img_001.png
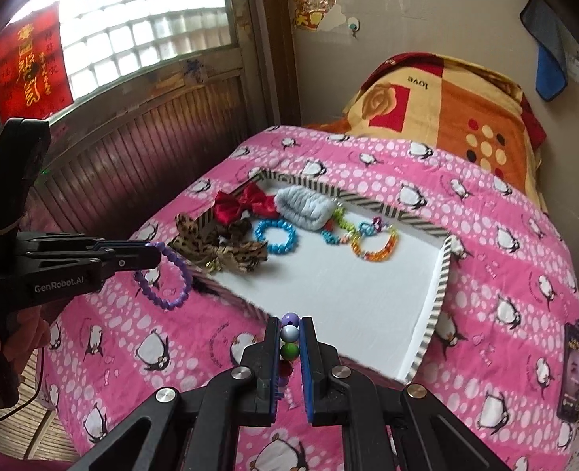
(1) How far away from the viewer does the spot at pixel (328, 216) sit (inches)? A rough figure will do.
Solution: 13
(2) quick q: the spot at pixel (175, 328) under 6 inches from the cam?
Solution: No.
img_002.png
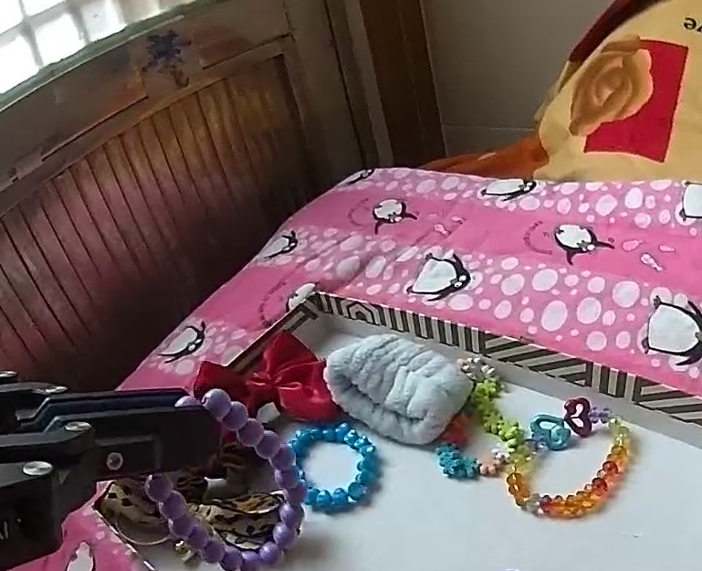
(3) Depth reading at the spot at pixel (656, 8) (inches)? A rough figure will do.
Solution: 20
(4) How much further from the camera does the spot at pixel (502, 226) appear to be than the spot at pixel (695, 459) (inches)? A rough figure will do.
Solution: 9
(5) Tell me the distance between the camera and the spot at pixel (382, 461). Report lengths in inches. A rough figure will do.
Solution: 12
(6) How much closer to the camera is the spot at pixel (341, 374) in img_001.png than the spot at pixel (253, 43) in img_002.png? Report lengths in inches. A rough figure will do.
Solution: 23
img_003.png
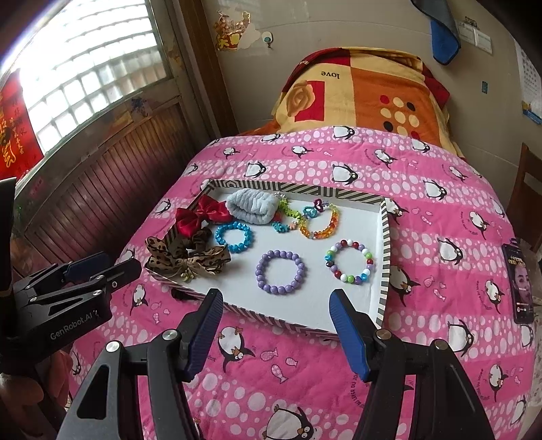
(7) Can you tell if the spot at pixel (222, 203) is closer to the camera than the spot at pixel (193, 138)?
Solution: Yes.
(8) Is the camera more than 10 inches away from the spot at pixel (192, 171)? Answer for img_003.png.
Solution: Yes.
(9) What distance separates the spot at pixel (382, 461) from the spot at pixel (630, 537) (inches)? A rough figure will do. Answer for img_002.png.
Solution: 6
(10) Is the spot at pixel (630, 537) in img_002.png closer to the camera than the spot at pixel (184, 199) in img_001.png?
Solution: Yes.
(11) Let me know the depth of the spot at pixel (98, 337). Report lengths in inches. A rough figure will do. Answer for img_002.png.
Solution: 24
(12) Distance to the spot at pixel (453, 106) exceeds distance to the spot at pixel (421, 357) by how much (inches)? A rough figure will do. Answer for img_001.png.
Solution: 10
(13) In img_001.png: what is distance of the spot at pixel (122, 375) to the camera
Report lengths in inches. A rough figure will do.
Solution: 8
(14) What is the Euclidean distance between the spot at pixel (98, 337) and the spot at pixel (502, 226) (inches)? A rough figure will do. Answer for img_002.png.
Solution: 17
